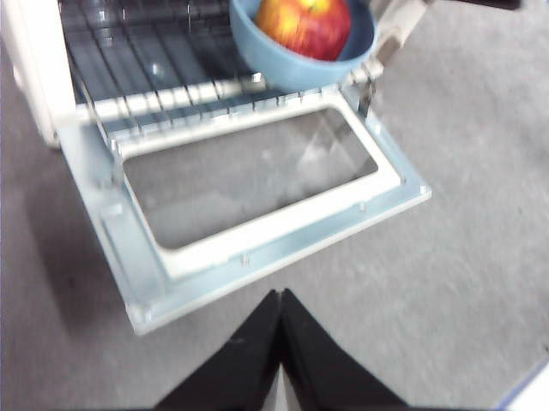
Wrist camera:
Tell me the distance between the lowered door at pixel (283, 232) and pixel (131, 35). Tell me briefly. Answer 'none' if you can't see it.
The Euclidean distance from the lowered door at pixel (283, 232) to pixel (131, 35) measures 25.5 centimetres.
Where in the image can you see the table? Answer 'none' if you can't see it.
(463, 283)
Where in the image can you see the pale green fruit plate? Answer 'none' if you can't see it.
none
